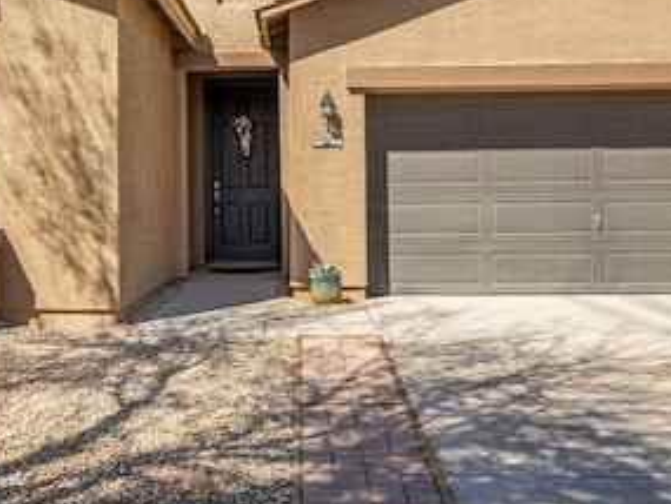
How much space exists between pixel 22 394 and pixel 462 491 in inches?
122

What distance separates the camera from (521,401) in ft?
16.6

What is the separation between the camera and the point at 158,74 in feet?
30.1

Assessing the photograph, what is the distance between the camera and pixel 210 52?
33.4 feet

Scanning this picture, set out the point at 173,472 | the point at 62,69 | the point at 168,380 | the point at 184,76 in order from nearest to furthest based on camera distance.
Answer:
1. the point at 173,472
2. the point at 168,380
3. the point at 62,69
4. the point at 184,76

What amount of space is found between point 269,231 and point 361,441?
25.1 ft

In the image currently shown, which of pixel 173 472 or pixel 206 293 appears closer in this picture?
pixel 173 472

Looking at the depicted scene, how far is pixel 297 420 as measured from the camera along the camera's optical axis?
4.58 m

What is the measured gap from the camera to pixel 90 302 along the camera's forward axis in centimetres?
710

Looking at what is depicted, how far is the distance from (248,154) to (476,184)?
4.04 metres

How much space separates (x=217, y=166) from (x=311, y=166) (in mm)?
3351

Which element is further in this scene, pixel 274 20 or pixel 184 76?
pixel 184 76

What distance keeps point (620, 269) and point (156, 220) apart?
19.2 ft

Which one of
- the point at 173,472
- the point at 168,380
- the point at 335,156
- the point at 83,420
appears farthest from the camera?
the point at 335,156

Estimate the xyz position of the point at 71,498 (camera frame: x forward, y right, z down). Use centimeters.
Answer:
(338, -127, 116)

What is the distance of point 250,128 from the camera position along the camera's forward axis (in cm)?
1132

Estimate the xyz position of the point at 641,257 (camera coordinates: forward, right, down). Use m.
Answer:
(9.17, 3.70, 0.04)

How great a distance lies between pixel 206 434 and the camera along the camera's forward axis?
169 inches

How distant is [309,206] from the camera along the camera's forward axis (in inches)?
340

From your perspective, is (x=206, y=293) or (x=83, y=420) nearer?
(x=83, y=420)

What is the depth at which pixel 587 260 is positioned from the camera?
9.15 meters

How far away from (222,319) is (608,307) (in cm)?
433

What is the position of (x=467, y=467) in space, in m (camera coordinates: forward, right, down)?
(3.92, 0.67, 1.12)
